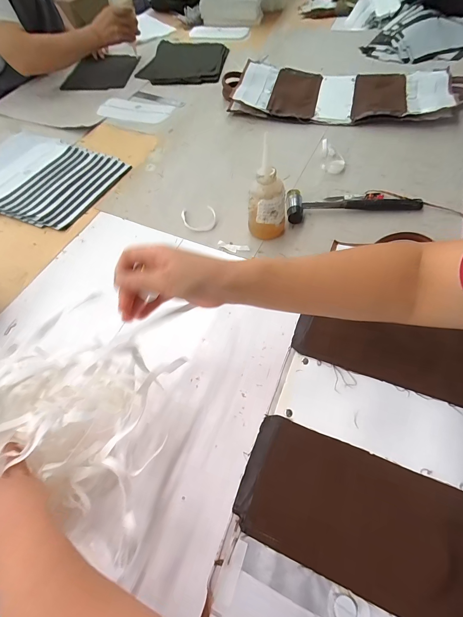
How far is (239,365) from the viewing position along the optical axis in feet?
1.31

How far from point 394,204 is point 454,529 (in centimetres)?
47.6

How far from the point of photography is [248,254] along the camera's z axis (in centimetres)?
50.3

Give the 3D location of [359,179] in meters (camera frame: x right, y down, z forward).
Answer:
(0.270, -0.271, 0.598)

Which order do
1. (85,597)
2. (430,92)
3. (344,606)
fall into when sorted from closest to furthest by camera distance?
(85,597), (344,606), (430,92)

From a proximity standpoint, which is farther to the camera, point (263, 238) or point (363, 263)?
point (263, 238)

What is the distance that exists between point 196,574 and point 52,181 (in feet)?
2.50

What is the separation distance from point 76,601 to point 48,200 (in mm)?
669

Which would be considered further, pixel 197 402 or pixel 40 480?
pixel 197 402

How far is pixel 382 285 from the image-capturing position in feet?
0.92

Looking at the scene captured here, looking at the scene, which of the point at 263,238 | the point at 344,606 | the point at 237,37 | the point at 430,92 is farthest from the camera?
the point at 237,37

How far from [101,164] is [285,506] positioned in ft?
2.48

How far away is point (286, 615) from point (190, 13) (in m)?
1.75

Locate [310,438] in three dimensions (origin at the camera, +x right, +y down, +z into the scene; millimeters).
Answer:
(94, 154, 336)

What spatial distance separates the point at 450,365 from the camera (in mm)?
356

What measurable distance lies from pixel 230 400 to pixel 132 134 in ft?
2.40

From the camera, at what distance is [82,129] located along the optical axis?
75.5 cm

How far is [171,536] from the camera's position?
301mm

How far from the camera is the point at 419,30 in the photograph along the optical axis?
80.6 centimetres

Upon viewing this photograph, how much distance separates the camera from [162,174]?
650 millimetres

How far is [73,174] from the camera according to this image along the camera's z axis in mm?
656

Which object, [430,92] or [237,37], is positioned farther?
[237,37]

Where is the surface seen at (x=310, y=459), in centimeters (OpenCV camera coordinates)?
(9.1, 17.4, 32.6)
